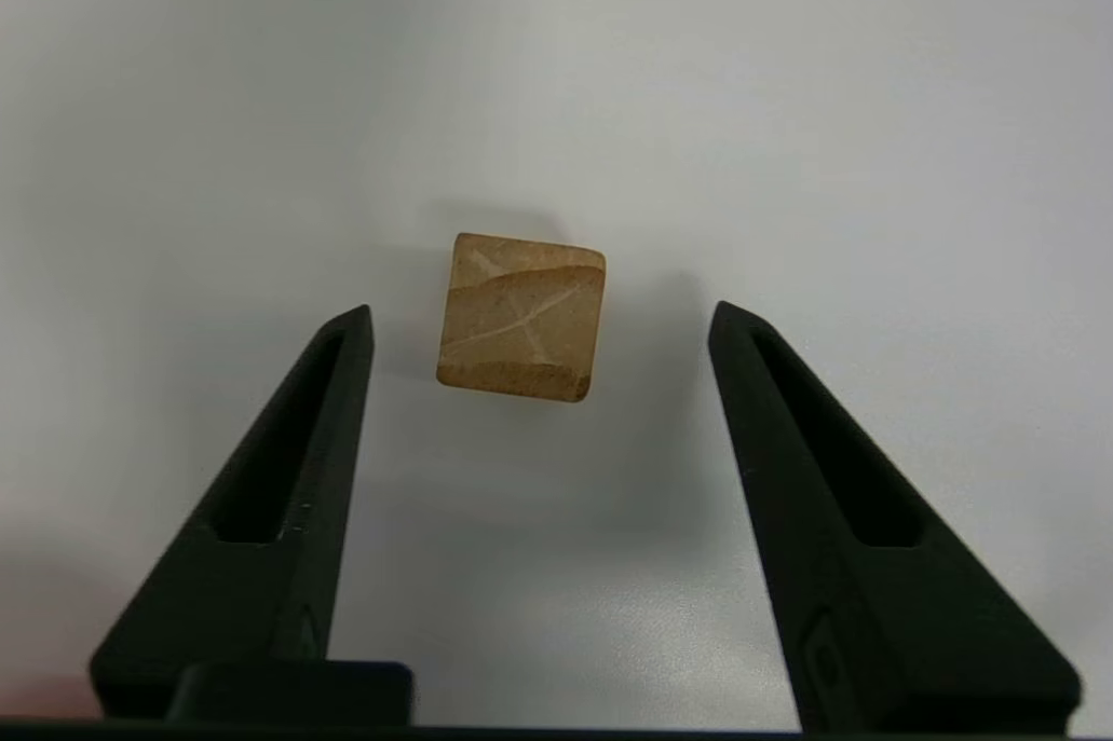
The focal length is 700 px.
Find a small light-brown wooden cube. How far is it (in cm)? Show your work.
Position in the image: (523, 319)
Endpoints: (511, 395), (532, 241)
Size in pixels = √((532 - 511)² + (395 - 241)²) = 155 px
Real size ≈ 2.5 cm
Depth = focal length × real size / size in pixels = 700 × 2.5 / 155 = 11.3 cm
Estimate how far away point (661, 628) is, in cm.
14.2
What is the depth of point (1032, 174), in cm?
13.9
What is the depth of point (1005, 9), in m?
0.14
